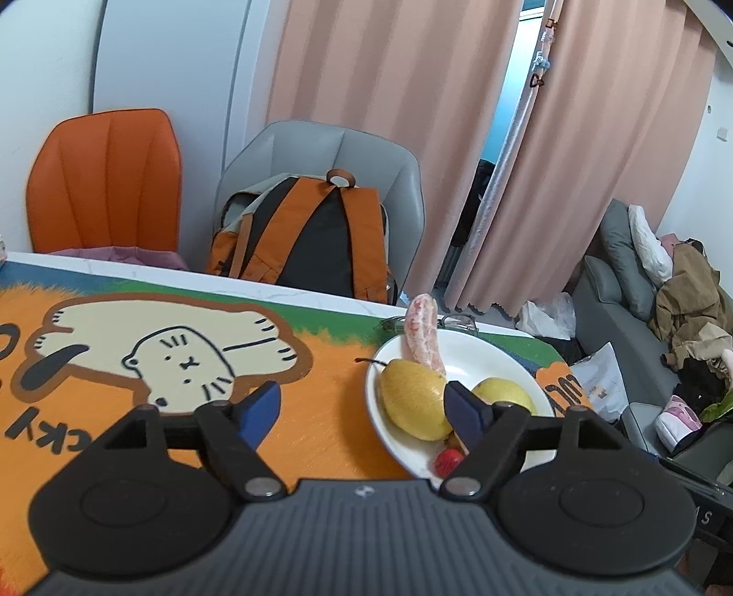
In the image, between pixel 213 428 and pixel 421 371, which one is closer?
pixel 213 428

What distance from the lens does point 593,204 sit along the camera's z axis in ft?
5.036

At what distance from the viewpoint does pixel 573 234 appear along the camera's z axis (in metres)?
1.638

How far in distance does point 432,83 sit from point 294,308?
1.234 m

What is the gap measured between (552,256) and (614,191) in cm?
61.0

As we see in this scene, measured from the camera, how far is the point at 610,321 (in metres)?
1.462

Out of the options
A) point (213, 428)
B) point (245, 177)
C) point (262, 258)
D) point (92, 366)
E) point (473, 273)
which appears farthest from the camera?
point (473, 273)

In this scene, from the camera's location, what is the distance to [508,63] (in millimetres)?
1100

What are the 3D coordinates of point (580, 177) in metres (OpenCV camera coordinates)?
(1.126, -0.664, 1.414)

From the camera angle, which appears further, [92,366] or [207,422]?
[92,366]

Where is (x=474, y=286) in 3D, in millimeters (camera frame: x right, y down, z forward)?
(611, -104, 1794)

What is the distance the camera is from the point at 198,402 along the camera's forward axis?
0.278m

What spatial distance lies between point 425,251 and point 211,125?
44.99 inches

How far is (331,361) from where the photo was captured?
36.5 cm

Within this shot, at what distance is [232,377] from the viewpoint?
31.2 centimetres

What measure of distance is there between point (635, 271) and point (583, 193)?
558mm

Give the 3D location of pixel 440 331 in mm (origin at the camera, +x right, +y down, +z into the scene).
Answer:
(89, 30, 383)

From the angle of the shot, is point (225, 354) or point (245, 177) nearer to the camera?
point (225, 354)

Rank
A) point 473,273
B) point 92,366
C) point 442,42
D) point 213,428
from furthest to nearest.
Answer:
1. point 473,273
2. point 442,42
3. point 92,366
4. point 213,428

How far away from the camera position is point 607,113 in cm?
119.1

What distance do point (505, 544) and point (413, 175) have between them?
0.754 metres

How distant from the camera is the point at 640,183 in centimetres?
148.5

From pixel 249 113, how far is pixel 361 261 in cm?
59.8
